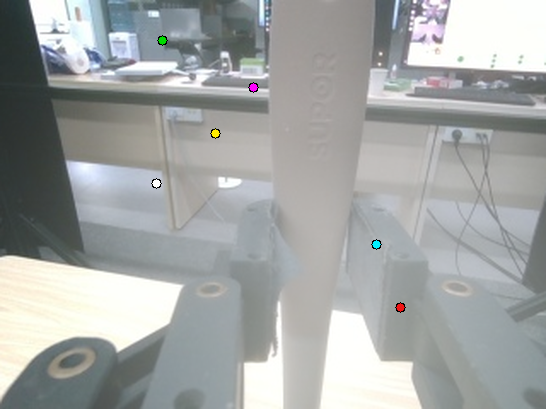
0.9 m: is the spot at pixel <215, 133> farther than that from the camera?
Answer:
Yes.
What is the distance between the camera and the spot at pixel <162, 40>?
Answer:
3.48 m.
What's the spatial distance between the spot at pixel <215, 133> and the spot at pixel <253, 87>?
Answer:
0.28 m.
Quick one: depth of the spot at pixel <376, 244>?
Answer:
0.08 m.
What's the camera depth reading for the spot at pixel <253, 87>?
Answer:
1.56 m.
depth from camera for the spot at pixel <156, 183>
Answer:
2.51 m.
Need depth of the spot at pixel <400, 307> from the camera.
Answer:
0.08 m.
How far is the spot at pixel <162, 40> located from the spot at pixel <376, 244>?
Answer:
3.89 m.
